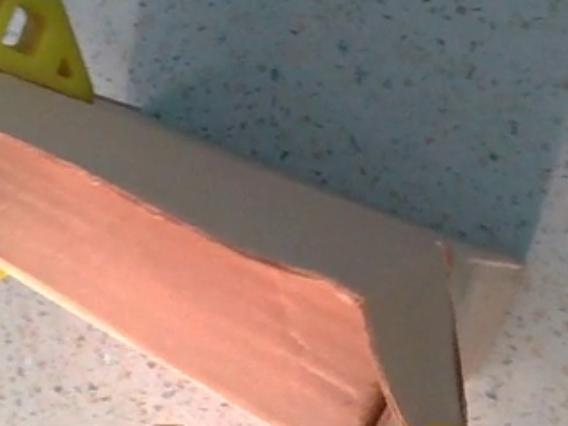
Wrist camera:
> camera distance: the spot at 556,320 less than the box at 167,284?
No.
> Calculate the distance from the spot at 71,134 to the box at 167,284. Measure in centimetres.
Roughly 3.8 centimetres.
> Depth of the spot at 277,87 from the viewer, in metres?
Roughly 0.246 metres.
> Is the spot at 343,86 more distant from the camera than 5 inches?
Yes.
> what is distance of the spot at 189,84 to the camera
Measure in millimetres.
Roughly 262 millimetres.
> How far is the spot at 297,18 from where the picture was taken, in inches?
Roughly 9.6 inches.
